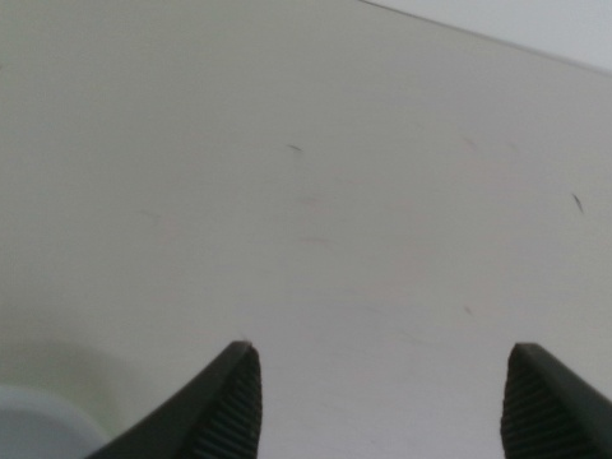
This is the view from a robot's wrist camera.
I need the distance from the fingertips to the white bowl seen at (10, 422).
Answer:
12.4 inches
